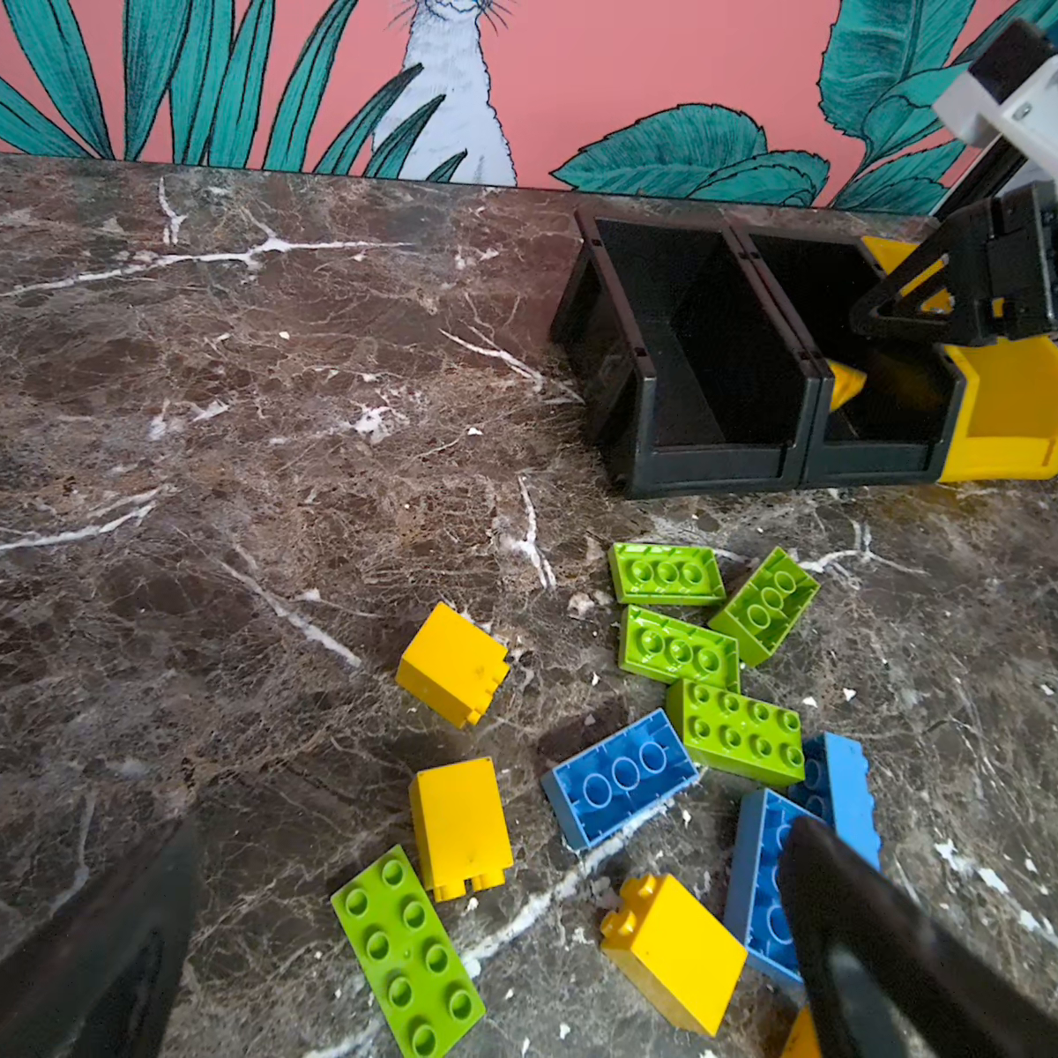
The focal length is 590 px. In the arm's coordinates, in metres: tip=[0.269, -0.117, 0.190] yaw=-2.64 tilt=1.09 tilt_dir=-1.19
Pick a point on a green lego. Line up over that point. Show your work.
Green lego: at (414, 972)
Spot straight below the gripper: (377, 917)
Error right in the picture ≈ 0.015 m
Error up in the picture ≈ -0.016 m
Picture right, in the arm's axes = (cos(yaw), sin(yaw)) = (cos(-2.64), sin(-2.64)) = (-0.877, -0.481)
Picture up, in the arm's axes = (-sin(yaw), cos(yaw)) = (0.481, -0.877)
Move = error right × picture right + error up × picture up = 0.015 × (-0.877, -0.481) + (-0.016) × (0.481, -0.877) = (-0.021, 0.007) m
Target = tip + move = (0.269, -0.117) + (-0.021, 0.007) = (0.248, -0.110) m
Length of the move = √((-0.021)² + 0.007²) = 0.022 m
Lined up before moving (within 0.02 m)? 0.022 ≥ 0.02, so no
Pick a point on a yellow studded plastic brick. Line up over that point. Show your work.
Yellow studded plastic brick: at (673, 949)
Spot straight below the gripper: (377, 917)
Error right in the picture ≈ 0.111 m
Error up in the picture ≈ -0.011 m
Picture right, in the arm's axes = (cos(yaw), sin(yaw)) = (cos(-2.64), sin(-2.64)) = (-0.877, -0.481)
Picture up, in the arm's axes = (-sin(yaw), cos(yaw)) = (0.481, -0.877)
Move = error right × picture right + error up × picture up = 0.111 × (-0.877, -0.481) + (-0.011) × (0.481, -0.877) = (-0.103, -0.044) m
Target = tip + move = (0.269, -0.117) + (-0.103, -0.044) = (0.166, -0.161) m
Length of the move = √((-0.103)² + (-0.044)²) = 0.112 m
Lined up before moving (within 0.02 m)? 0.112 ≥ 0.02, so no
